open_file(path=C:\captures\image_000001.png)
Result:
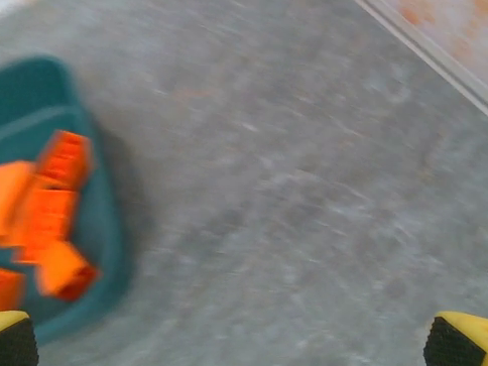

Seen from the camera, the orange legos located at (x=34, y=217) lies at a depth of 0.317 m.
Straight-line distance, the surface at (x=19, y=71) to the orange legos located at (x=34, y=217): 0.133 m.
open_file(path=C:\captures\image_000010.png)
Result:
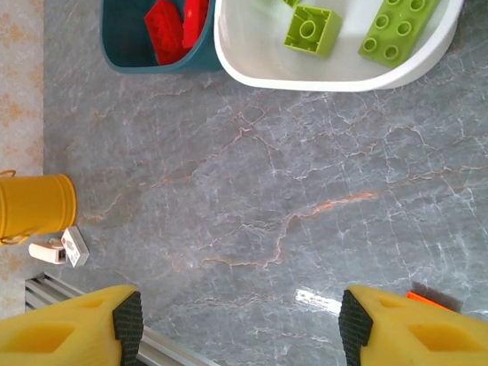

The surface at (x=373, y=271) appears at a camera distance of 0.260 m.
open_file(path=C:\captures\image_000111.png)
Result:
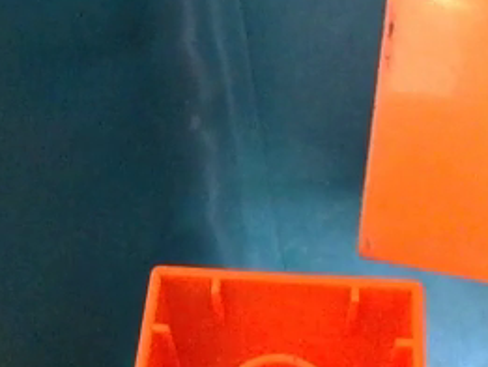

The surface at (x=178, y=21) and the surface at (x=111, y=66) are 0.015 m apart.
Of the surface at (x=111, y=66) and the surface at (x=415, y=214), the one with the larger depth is the surface at (x=111, y=66).
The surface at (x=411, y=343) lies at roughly 0.079 m from the camera.
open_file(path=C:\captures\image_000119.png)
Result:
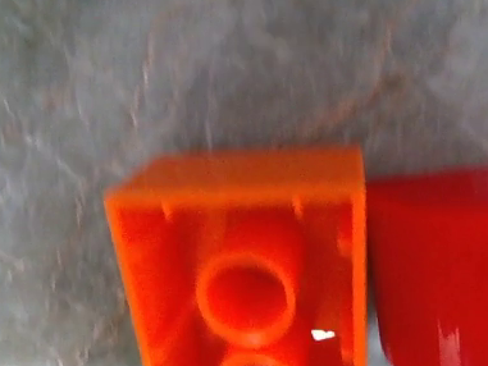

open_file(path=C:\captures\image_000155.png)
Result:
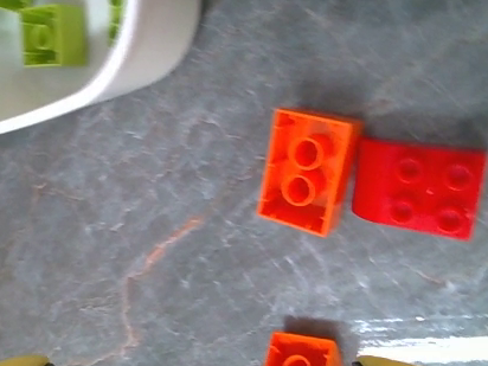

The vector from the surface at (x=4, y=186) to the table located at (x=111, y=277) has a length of 0.113 m.
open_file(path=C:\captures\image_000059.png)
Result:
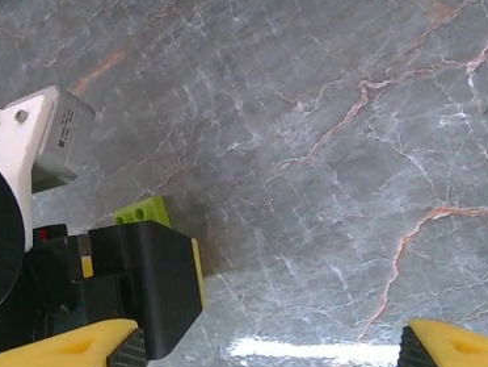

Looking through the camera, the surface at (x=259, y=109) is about 0.266 m away.
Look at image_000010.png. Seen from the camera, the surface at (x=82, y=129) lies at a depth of 0.511 m.
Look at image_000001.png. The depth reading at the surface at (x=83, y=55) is 0.424 m.
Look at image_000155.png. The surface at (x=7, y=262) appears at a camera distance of 0.341 m.
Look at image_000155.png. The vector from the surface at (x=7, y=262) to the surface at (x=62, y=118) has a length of 0.136 m.
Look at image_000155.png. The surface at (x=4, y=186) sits 0.325 m from the camera.
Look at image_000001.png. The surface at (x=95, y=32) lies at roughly 0.440 m from the camera.
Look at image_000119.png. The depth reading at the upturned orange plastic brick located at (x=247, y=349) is 0.068 m.
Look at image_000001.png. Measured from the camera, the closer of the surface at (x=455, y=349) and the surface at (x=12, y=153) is the surface at (x=455, y=349).
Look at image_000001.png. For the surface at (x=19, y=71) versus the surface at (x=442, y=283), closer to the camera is the surface at (x=442, y=283).
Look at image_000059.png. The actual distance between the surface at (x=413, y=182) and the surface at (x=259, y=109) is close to 0.087 m.
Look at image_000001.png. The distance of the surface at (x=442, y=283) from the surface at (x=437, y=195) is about 0.068 m.
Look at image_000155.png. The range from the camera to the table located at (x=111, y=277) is 0.290 m.
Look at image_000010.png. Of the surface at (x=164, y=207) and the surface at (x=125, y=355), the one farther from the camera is the surface at (x=164, y=207).
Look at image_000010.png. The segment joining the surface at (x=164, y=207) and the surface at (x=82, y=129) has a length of 0.214 m.
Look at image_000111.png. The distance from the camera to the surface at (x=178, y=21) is 0.121 m.
